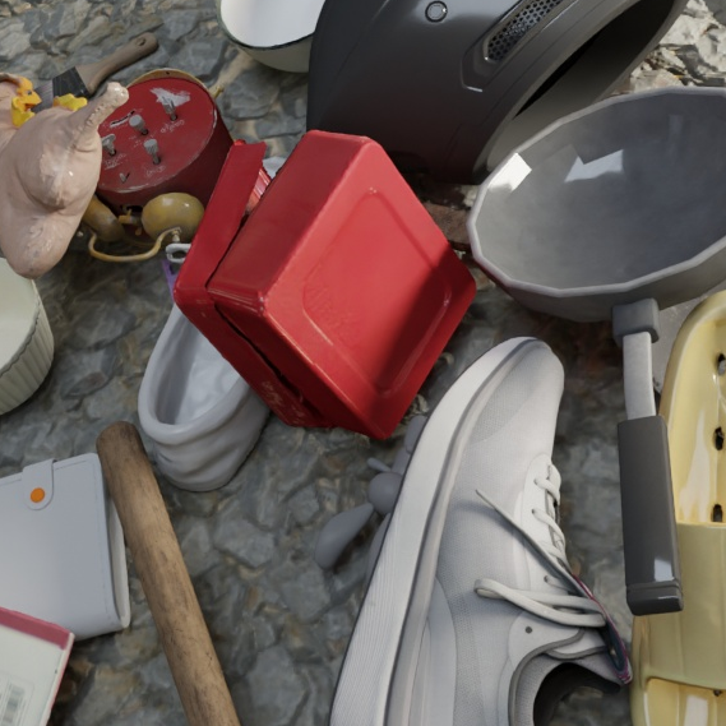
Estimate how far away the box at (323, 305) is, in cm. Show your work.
Opposite edges: (390, 158), (251, 389)
Actual span across the line of sight ≈ 15.8 cm
Span in pixels = √((390 − 251)² + (389 − 158)²) = 270 px
Focal length ≈ 1170 px
Depth = focal length × actual span / span in pixels = 1170 × 15.8 / 270 = 68.5 cm
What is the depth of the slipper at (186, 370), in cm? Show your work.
Opposite edges: (165, 249), (260, 436)
Actual span across the line of sight ≈ 13.9 cm
Span in pixels = √((260 − 165)² + (436 − 249)²) = 210 px
Depth = focal length × actual span / span in pixels = 1170 × 13.9 / 210 = 77.4 cm
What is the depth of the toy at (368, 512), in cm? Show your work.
Opposite edges: (426, 415), (323, 572)
Actual span across the line of sight ≈ 10.9 cm
Span in pixels = √((426 − 323)² + (572 − 415)²) = 188 px
Depth = focal length × actual span / span in pixels = 1170 × 10.9 / 188 = 67.8 cm
